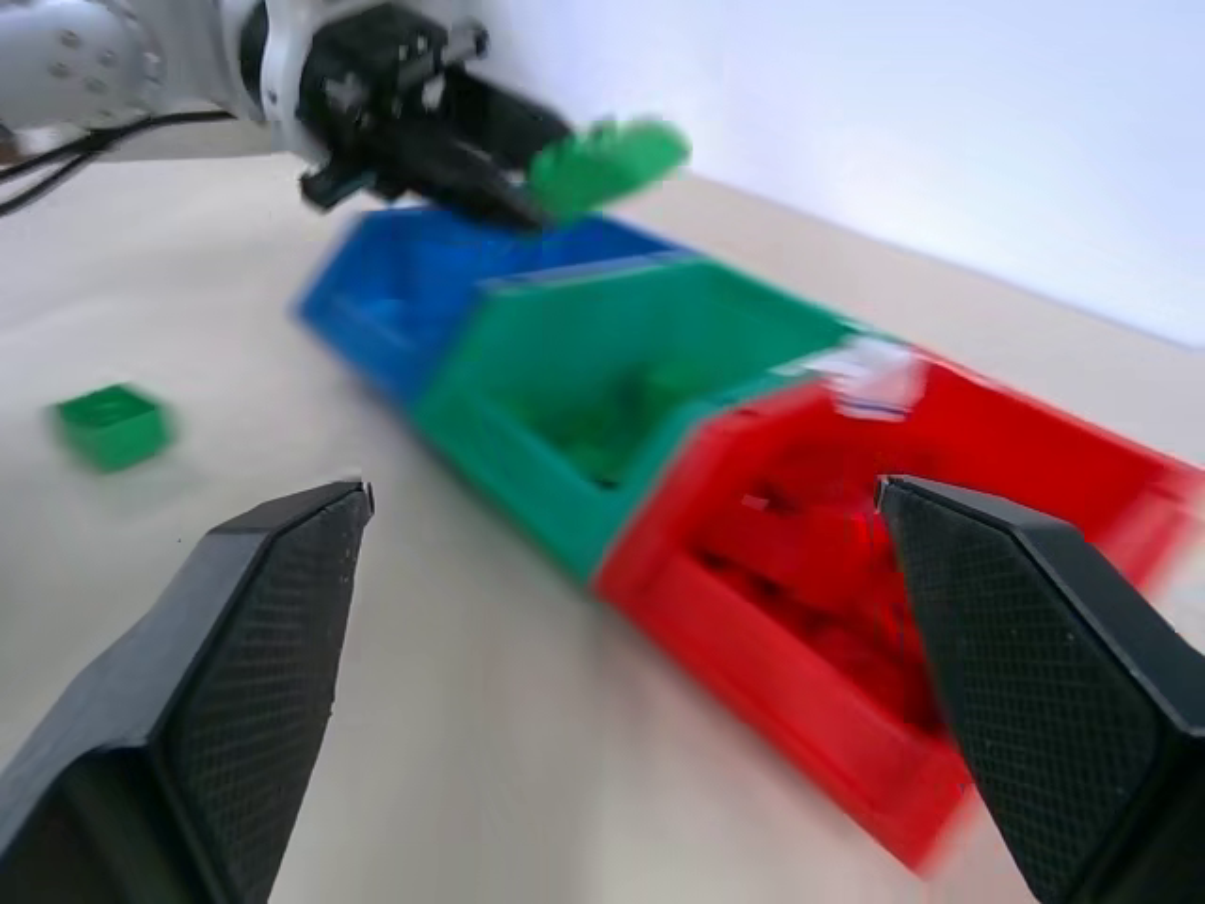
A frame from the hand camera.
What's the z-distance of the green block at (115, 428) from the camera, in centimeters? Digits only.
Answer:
30.6
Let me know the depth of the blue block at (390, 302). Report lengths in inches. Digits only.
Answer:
15.9
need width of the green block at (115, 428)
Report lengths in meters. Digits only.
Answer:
0.043
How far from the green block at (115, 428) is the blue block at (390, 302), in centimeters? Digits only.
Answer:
15.0
